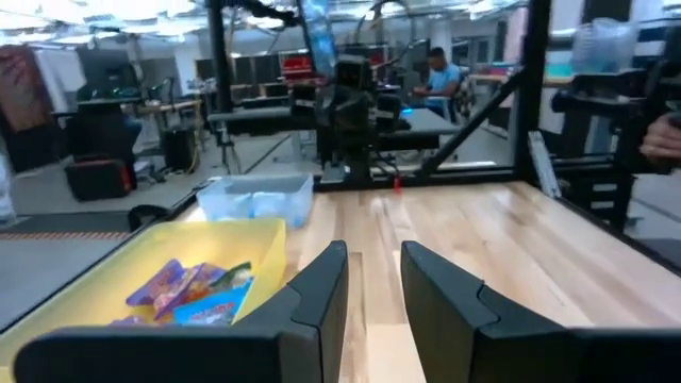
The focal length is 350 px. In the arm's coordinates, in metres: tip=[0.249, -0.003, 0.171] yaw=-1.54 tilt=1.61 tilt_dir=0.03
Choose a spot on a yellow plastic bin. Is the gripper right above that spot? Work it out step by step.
Yellow plastic bin: pixel (226, 244)
Going straight down, the gripper lands: below the picture
Error right in the picture ≈ -0.182 m
Error up in the picture ≈ 0.334 m
Picture right, in the arm's axes = (cos(yaw), sin(yaw)) = (cos(-1.54), sin(-1.54)) = (0.031, -1.000)
Picture up, in the arm's axes = (-sin(yaw), cos(yaw)) = (1.000, 0.031)
Move = error right × picture right + error up × picture up = -0.182 × (0.031, -1.000) + 0.334 × (1.000, 0.031) = (0.328, 0.192) m
New position = tip + move = (0.249, -0.003) + (0.328, 0.192) = (0.577, 0.189) m
Distance to move = √(0.328² + 0.192²) = 0.380 m
Lined up (within 0.02 m)? 0.380 ≥ 0.02, so no
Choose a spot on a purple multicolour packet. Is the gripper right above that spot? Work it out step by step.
Purple multicolour packet: pixel (160, 285)
Going straight down, the gripper lands: below the picture
Error right in the picture ≈ -0.238 m
Error up in the picture ≈ 0.255 m
Picture right, in the arm's axes = (cos(yaw), sin(yaw)) = (cos(-1.54), sin(-1.54)) = (0.031, -1.000)
Picture up, in the arm's axes = (-sin(yaw), cos(yaw)) = (1.000, 0.031)
Move = error right × picture right + error up × picture up = -0.238 × (0.031, -1.000) + 0.255 × (1.000, 0.031) = (0.248, 0.246) m
New position = tip + move = (0.249, -0.003) + (0.248, 0.246) = (0.497, 0.243) m
Distance to move = √(0.248² + 0.246²) = 0.349 m
Lined up (within 0.02 m)? 0.349 ≥ 0.02, so no
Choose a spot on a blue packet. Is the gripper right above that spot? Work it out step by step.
Blue packet: pixel (211, 312)
Going straight down, the gripper lands: below the picture
Error right in the picture ≈ -0.153 m
Error up in the picture ≈ 0.195 m
Picture right, in the arm's axes = (cos(yaw), sin(yaw)) = (cos(-1.54), sin(-1.54)) = (0.031, -1.000)
Picture up, in the arm's axes = (-sin(yaw), cos(yaw)) = (1.000, 0.031)
Move = error right × picture right + error up × picture up = -0.153 × (0.031, -1.000) + 0.195 × (1.000, 0.031) = (0.190, 0.159) m
New position = tip + move = (0.249, -0.003) + (0.190, 0.159) = (0.439, 0.156) m
Distance to move = √(0.190² + 0.159²) = 0.248 m
Lined up (within 0.02 m)? 0.248 ≥ 0.02, so no
